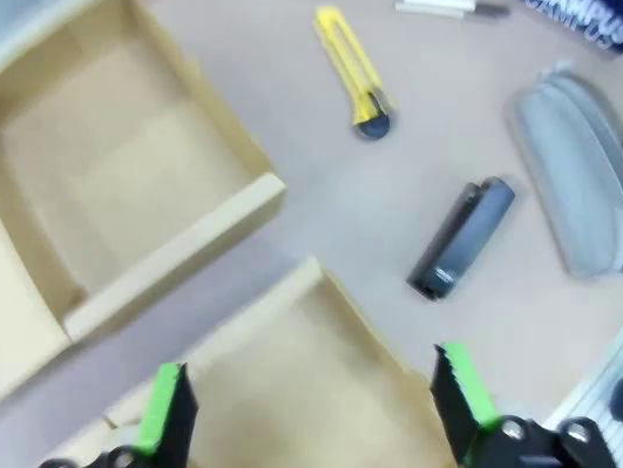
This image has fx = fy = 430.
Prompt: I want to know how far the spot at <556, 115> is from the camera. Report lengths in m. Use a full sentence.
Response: Looking through the camera, the spot at <556, 115> is about 0.379 m away.

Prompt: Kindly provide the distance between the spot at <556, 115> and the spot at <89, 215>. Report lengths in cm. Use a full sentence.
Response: Between the spot at <556, 115> and the spot at <89, 215>, the distance is 46.3 cm.

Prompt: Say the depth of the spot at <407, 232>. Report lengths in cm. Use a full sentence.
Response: The camera sees the spot at <407, 232> at a depth of 38.5 cm.

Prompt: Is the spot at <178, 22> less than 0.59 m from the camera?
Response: yes

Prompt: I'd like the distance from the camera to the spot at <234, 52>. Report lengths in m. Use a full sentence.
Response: The spot at <234, 52> has a depth from the camera of 0.389 m.

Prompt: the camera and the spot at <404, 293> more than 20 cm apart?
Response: yes

